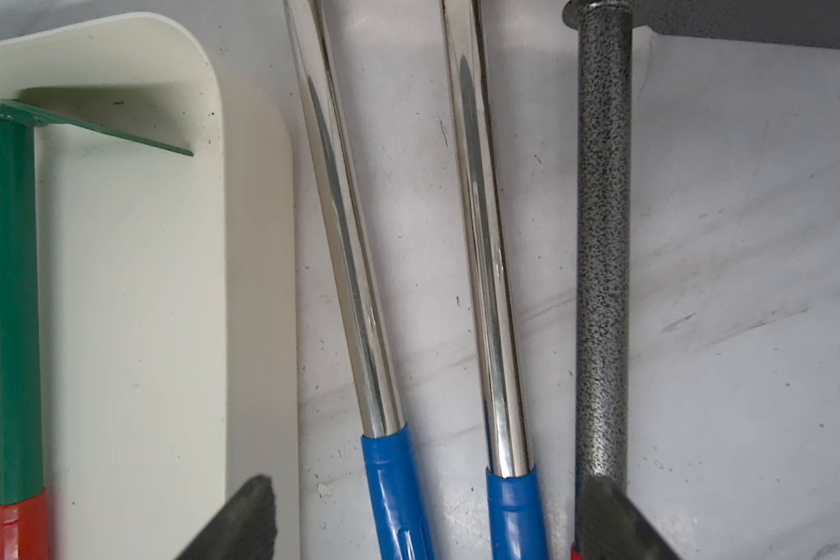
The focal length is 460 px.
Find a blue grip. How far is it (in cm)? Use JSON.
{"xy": [390, 457], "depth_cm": 23.1}
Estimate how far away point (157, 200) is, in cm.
29.3
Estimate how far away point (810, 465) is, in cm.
20.4
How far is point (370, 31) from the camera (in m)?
0.266
